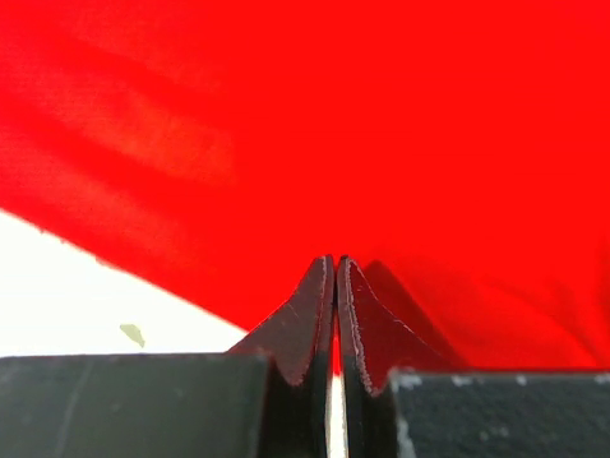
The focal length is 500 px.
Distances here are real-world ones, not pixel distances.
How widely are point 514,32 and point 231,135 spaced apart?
0.367 ft

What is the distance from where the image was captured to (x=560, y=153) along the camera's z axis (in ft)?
0.531

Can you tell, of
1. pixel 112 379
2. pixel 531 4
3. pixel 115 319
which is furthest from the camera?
pixel 115 319

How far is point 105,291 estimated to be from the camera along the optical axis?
0.260 metres

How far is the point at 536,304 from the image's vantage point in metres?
0.182

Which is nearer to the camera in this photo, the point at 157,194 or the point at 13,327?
the point at 157,194

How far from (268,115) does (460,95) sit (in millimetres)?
73

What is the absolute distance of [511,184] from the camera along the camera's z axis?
0.171 metres

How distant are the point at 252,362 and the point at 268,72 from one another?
169 millimetres

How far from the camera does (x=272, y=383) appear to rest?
0.040 m

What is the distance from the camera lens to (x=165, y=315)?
25.1 cm

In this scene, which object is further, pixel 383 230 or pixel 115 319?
pixel 115 319

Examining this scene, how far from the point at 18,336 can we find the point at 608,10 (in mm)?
322

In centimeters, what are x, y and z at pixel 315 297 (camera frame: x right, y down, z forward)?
(0.2, 1.5, 11.0)

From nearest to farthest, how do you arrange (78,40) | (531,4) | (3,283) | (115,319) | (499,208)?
(531,4) < (499,208) < (78,40) < (115,319) < (3,283)

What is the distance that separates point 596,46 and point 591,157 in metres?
0.035

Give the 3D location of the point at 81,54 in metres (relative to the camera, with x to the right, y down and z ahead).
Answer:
(-0.095, -0.075, 0.217)

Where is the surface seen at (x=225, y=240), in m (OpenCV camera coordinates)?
(-0.034, 0.005, 0.222)

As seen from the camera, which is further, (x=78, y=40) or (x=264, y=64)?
(x=78, y=40)

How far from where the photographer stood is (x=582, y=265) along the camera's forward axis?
0.561 feet

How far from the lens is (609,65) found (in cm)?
14.8

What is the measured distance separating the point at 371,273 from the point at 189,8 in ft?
0.411

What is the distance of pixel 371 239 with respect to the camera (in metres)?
0.197
